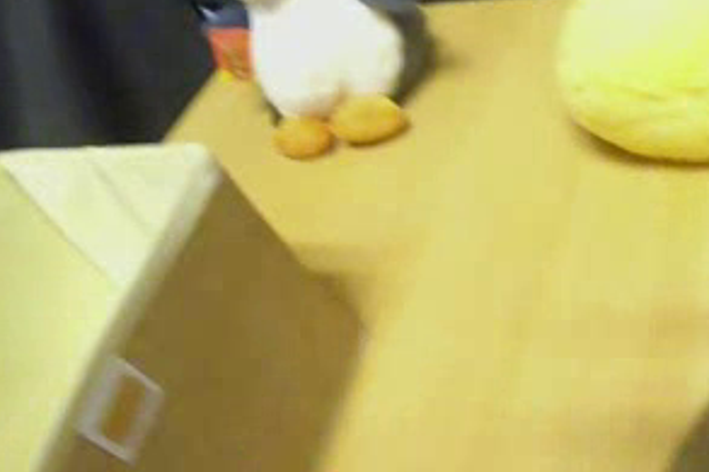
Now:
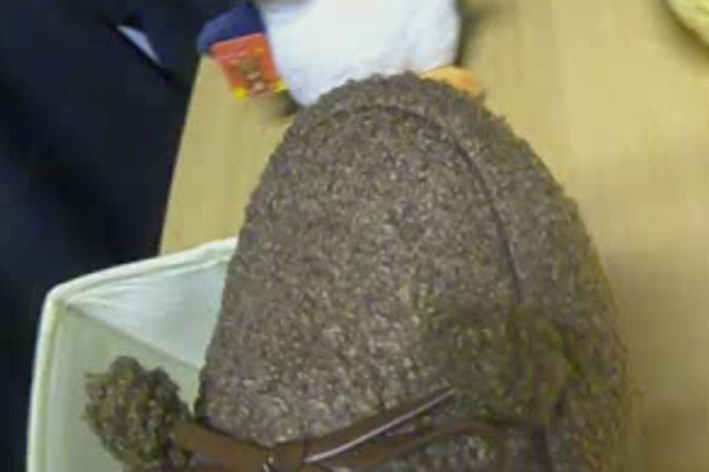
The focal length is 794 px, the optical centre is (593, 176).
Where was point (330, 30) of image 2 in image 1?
[291, 41]
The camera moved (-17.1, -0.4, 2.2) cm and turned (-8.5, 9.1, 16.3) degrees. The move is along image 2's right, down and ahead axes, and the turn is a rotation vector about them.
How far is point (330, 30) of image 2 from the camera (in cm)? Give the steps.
Same point in image 1: (291, 41)
Lens distortion: too large to triangulate
Estimated depth ~ 43.7 cm
